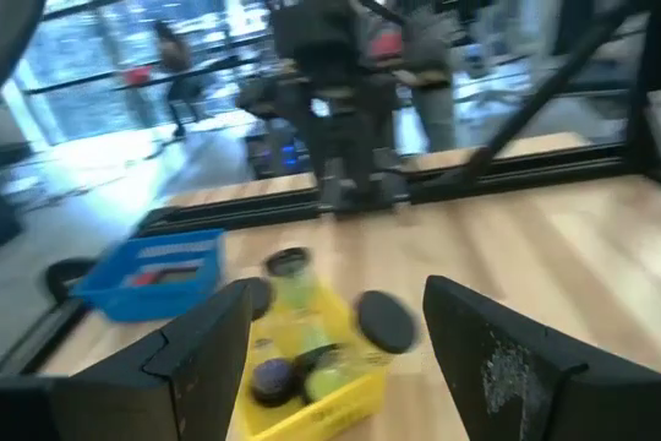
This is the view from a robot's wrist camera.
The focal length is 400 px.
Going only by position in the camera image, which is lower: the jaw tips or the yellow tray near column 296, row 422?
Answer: In the camera image, the yellow tray near column 296, row 422 appears lower than the jaw tips.
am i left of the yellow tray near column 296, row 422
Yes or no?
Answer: no
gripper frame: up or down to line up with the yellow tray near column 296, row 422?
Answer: Go down.
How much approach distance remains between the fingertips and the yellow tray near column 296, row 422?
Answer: The yellow tray near column 296, row 422 is 10.1 centimetres ahead.
